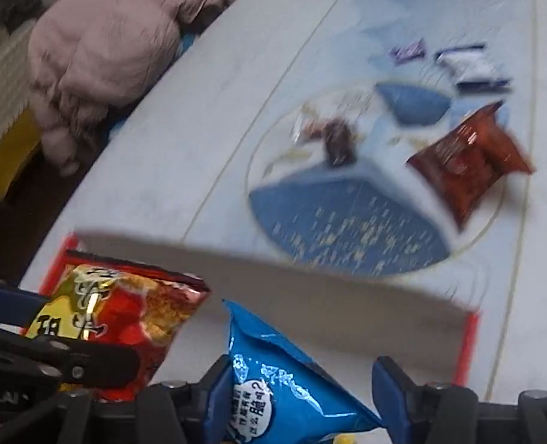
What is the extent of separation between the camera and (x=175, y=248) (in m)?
0.273

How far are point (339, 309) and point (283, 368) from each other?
134 millimetres

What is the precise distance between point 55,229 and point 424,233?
0.409 metres

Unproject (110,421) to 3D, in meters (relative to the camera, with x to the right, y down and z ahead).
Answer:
(-0.035, 0.041, 0.083)

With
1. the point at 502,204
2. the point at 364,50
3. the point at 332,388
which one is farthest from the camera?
the point at 364,50

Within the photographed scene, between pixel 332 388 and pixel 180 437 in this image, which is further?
pixel 332 388

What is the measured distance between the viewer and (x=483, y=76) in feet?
1.372

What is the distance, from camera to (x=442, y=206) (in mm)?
363

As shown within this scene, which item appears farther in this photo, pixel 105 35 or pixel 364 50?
pixel 105 35

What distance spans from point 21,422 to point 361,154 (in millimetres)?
387

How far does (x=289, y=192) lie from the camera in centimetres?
41.8

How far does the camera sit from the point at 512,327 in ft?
0.937

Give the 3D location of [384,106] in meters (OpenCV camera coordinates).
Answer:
(0.115, -0.124, 0.452)

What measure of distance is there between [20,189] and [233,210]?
1773 mm

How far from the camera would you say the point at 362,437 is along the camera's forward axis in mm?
272

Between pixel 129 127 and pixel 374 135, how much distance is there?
31.9 centimetres

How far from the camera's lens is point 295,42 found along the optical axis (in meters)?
0.570

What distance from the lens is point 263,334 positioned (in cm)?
13.6

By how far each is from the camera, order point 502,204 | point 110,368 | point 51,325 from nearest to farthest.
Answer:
point 110,368 < point 51,325 < point 502,204

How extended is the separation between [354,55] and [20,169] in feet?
5.691

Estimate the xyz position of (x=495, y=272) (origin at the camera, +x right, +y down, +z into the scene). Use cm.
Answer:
(17.2, 3.7, 31.5)

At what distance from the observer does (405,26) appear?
534mm
